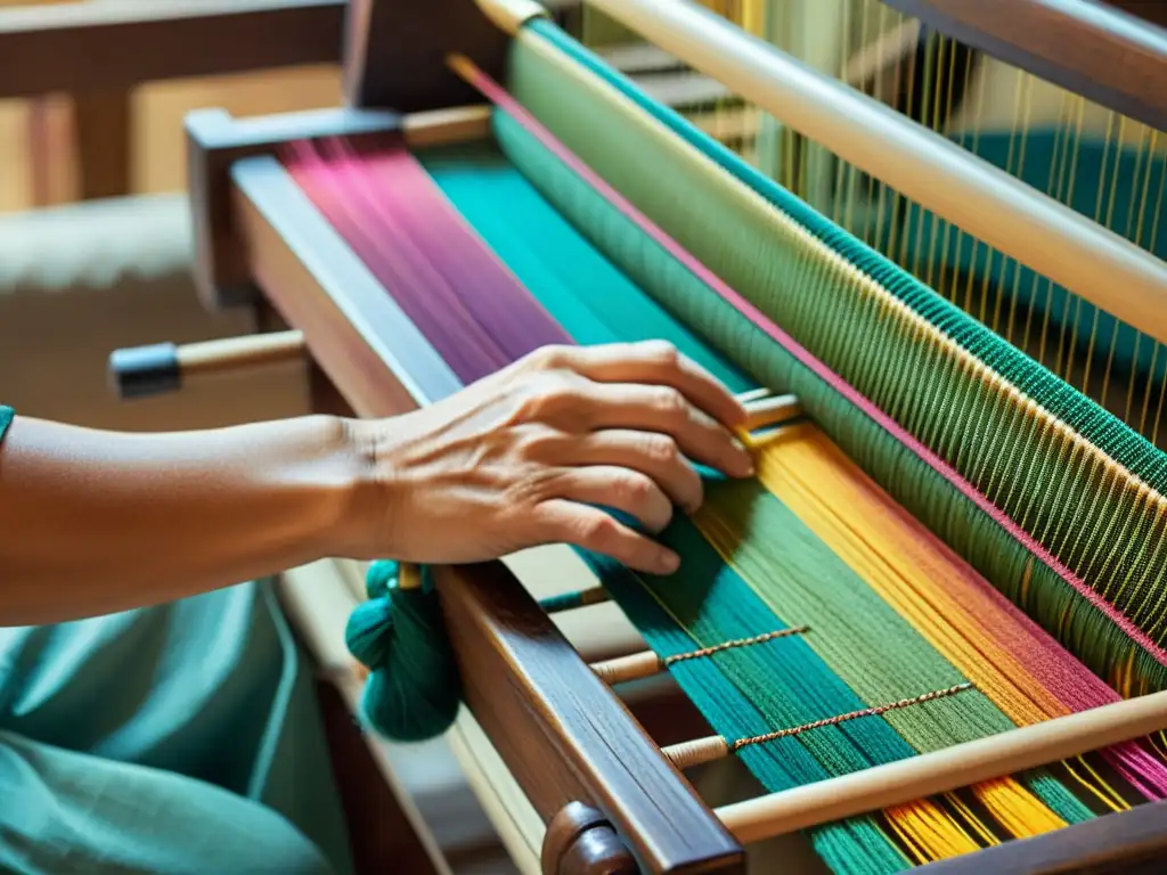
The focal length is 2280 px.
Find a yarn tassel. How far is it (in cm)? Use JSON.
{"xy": [405, 656], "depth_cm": 96.3}
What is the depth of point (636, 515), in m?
0.96
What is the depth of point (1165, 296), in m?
0.84
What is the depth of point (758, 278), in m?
1.06
